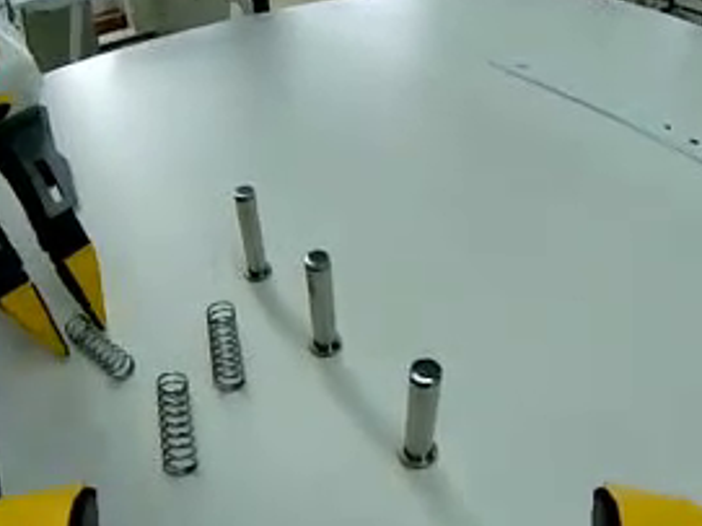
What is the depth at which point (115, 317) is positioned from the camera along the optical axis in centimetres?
30.2

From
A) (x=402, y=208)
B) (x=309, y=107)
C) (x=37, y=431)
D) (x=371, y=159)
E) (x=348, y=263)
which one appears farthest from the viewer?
(x=309, y=107)

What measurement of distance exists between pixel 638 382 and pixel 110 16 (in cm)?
433.3

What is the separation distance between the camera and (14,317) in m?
0.253

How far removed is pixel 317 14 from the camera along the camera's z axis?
850mm

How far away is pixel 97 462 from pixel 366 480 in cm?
12.5

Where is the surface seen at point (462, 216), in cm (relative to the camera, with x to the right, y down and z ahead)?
(7.6, -3.1, 36.8)

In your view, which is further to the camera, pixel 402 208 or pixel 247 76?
pixel 247 76

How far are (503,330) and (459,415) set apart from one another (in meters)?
0.062

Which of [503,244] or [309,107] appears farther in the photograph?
[309,107]

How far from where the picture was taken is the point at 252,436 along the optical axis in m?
0.239

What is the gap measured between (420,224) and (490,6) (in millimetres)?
698

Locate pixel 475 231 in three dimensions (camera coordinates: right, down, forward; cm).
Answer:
(8.1, -2.0, 35.3)

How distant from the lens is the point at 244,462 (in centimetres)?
22.9

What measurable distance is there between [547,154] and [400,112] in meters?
0.149

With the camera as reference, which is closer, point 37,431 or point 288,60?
point 37,431

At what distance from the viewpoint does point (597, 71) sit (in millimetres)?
602

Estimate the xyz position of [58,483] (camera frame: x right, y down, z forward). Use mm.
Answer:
(-136, 104, 215)

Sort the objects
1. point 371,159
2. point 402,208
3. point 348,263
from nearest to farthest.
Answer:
point 348,263, point 402,208, point 371,159

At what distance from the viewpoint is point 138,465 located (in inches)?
8.89

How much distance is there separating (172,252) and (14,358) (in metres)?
0.126

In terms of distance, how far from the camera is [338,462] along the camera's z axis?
0.228 meters

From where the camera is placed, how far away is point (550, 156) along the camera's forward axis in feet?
1.418
